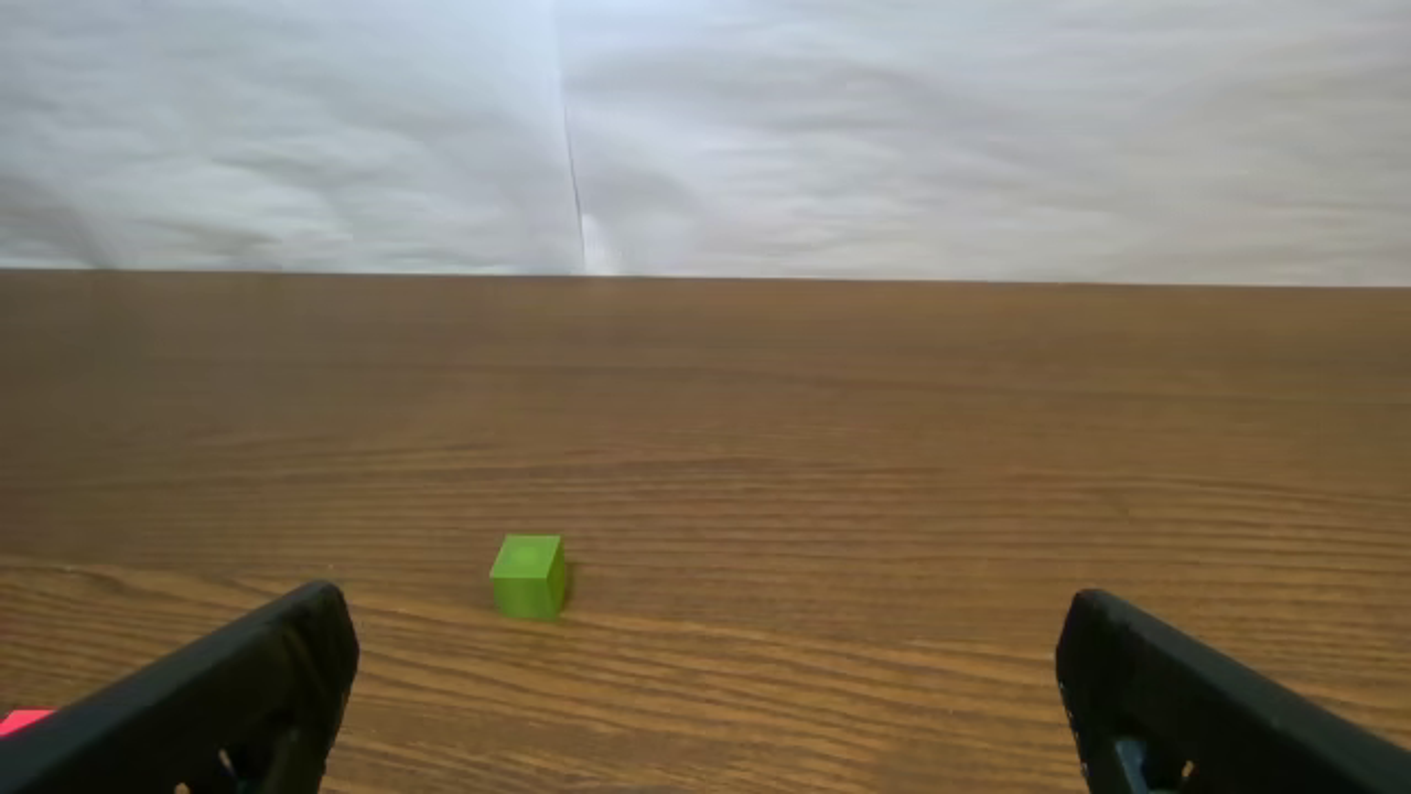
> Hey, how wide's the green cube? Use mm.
32 millimeters
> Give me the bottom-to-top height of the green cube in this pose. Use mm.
25 millimeters
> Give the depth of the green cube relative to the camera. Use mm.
322 millimeters
